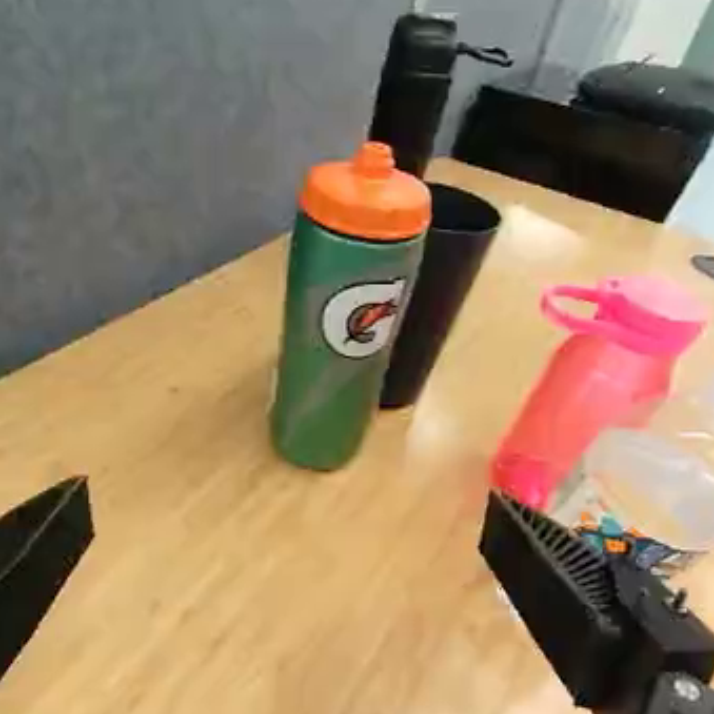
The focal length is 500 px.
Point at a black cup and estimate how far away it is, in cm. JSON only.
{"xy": [441, 285], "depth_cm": 35.1}
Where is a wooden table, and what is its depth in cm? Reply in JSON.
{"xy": [161, 599], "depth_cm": 29.7}
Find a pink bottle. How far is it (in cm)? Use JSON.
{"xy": [597, 382], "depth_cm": 29.7}
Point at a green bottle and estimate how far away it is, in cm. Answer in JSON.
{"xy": [331, 331], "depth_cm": 29.3}
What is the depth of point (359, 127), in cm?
74.3
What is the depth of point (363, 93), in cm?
70.9
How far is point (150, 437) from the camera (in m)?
0.389
